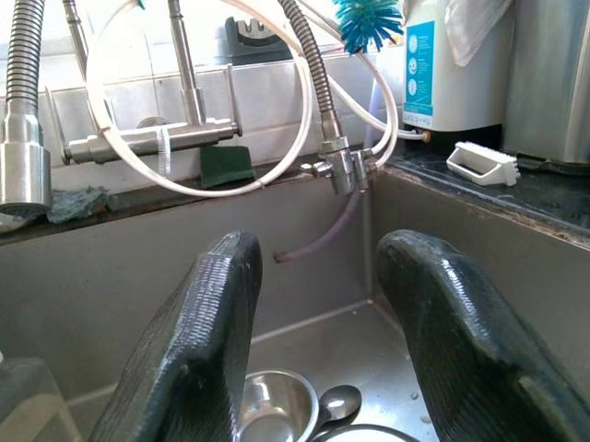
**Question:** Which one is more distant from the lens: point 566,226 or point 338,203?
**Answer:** Farther: point 338,203

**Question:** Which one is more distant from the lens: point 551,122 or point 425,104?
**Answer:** Farther: point 425,104

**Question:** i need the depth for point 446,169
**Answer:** Close to 382 millimetres.

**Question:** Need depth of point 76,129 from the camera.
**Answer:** It's about 379 millimetres away.

